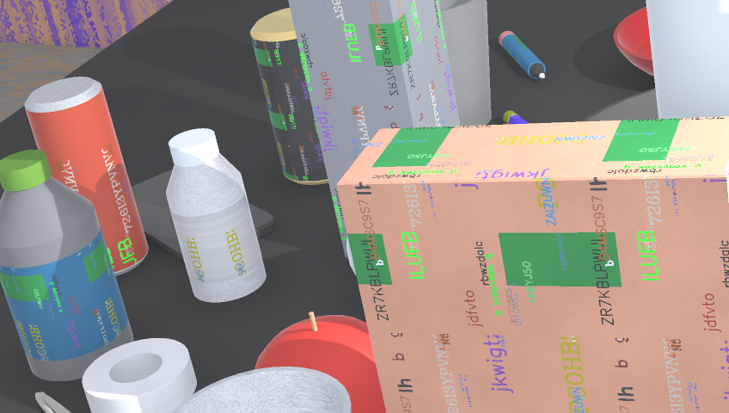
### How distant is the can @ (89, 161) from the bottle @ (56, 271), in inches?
~5.1 inches

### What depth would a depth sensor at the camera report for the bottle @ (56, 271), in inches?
~33.2 inches

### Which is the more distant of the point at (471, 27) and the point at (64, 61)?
The point at (64, 61)

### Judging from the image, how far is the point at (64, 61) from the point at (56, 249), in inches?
~154.9 inches

